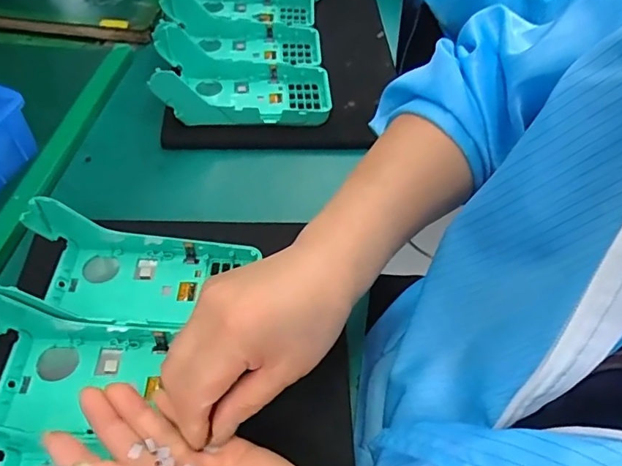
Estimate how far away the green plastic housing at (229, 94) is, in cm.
47.5
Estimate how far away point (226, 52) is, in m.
0.489
